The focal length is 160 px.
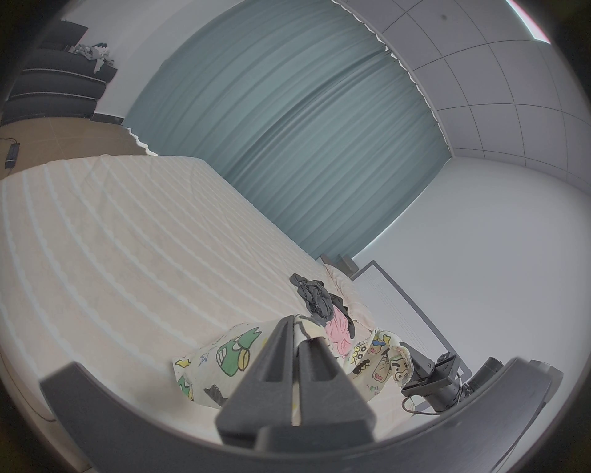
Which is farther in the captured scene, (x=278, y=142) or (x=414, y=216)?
(x=414, y=216)

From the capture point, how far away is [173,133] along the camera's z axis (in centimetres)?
122.3

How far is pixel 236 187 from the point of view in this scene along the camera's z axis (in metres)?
1.534

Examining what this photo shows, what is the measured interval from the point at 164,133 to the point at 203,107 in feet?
1.672

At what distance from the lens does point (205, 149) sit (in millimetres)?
1351

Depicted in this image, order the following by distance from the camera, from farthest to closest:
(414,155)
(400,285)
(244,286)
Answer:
1. (414,155)
2. (400,285)
3. (244,286)

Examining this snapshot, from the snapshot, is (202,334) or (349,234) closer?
(202,334)

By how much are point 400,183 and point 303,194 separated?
1.258m

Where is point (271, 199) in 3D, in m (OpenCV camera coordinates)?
(-0.233, -0.385, 1.632)

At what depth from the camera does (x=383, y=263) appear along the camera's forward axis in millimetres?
1634

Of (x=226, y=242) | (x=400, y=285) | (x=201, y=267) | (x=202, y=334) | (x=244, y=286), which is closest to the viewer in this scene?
(x=202, y=334)

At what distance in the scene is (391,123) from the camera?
1.416m

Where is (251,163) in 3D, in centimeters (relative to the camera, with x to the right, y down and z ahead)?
(-41.8, -71.7, 146.3)

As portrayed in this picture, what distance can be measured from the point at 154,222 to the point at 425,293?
1771 mm

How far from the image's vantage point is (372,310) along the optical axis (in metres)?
1.351

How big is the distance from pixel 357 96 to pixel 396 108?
0.532m

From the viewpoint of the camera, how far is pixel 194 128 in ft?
4.093

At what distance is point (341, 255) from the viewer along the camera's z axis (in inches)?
80.45

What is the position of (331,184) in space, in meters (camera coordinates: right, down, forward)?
(0.398, -0.556, 1.643)

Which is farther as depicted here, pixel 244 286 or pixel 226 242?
pixel 226 242

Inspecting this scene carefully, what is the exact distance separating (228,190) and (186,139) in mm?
921

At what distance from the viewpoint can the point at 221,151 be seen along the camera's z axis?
4.549ft

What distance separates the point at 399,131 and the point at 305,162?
4.055ft
